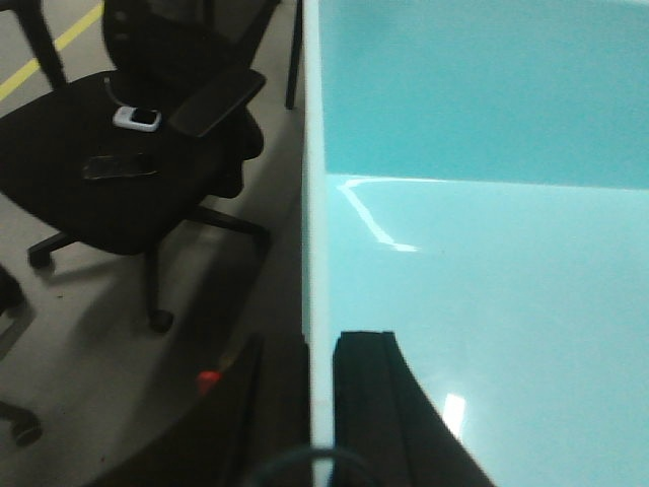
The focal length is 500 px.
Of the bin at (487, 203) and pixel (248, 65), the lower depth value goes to the bin at (487, 203).
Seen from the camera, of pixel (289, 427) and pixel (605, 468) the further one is pixel (605, 468).
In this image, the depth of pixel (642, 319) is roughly 22 cm.
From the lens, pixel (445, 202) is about 24 cm away.
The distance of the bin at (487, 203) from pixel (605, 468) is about 12 cm.
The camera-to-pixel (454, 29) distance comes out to 21 cm.
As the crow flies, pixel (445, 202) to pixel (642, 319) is 10 cm.
